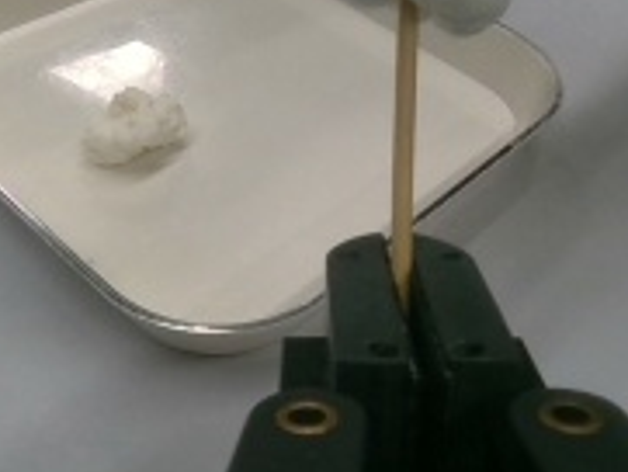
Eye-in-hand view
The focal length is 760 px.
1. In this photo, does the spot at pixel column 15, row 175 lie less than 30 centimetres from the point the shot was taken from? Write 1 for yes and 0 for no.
1
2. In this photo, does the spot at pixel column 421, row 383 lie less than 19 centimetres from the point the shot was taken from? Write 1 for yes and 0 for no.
1
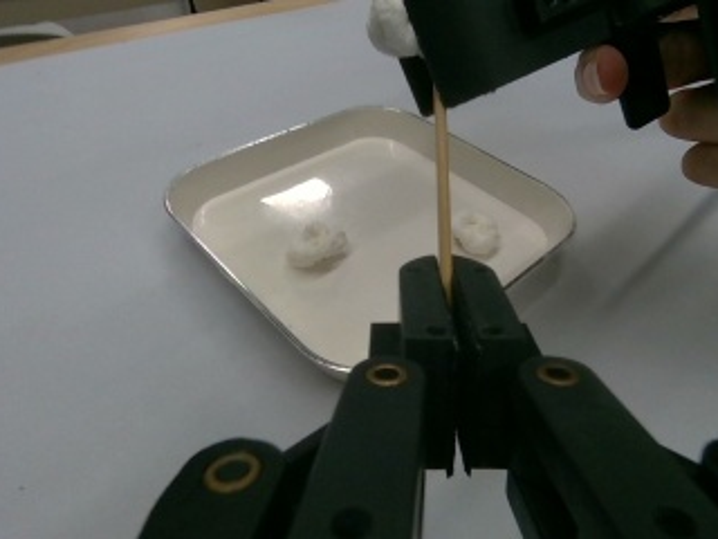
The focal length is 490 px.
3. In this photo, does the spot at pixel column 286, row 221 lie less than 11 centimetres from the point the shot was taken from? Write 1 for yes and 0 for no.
0
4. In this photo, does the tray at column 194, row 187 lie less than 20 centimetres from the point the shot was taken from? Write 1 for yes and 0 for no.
0
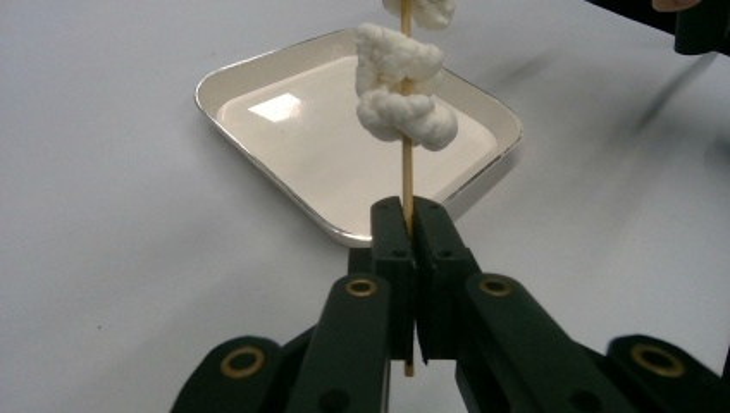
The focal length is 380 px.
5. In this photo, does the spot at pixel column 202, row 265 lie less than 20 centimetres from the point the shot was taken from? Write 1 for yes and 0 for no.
1
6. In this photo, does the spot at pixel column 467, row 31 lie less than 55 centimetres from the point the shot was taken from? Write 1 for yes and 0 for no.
1
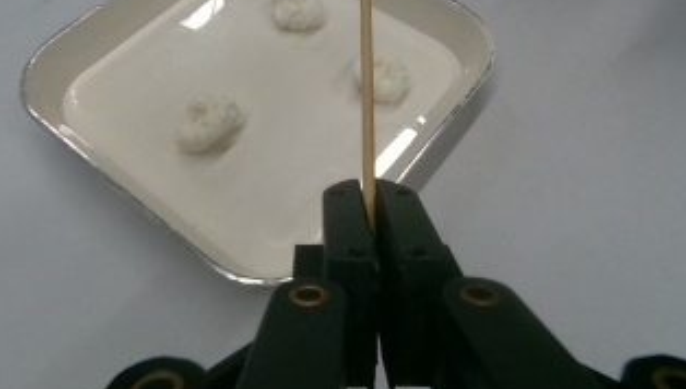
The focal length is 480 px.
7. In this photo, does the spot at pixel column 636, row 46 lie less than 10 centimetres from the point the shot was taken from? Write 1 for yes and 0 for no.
0
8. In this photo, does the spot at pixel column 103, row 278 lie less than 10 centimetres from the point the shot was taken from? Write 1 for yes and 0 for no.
0
